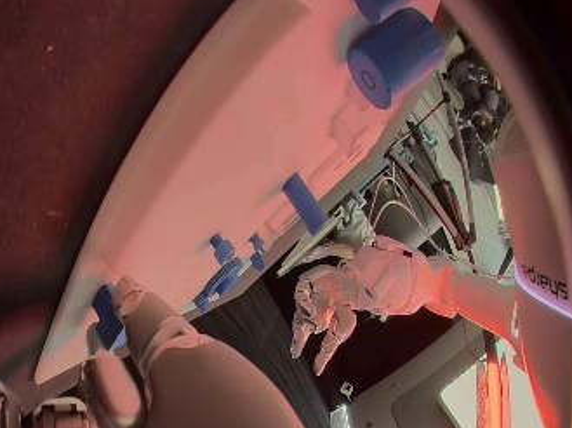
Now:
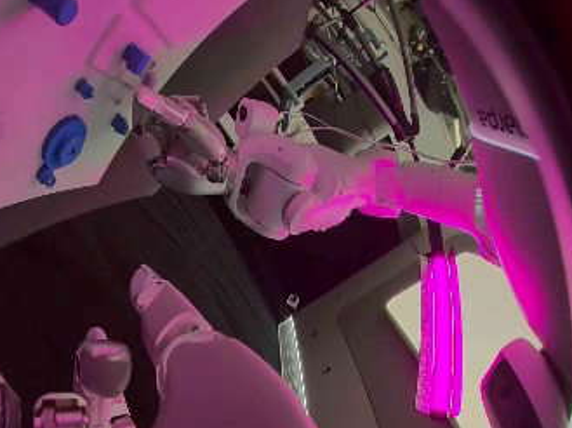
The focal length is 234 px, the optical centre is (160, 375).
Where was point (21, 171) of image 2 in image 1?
[188, 298]
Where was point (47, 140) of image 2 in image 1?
[215, 277]
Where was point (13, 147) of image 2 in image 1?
[195, 281]
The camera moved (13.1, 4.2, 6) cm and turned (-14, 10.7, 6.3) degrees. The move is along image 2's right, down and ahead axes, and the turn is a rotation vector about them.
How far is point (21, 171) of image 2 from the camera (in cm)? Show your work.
Same point in image 1: (188, 298)
Lens distortion: too large to triangulate
Depth by eye ≈ 20.4 cm
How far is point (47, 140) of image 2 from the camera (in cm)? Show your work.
Same point in image 1: (215, 277)
Lens distortion: too large to triangulate
Depth by eye ≈ 19.3 cm
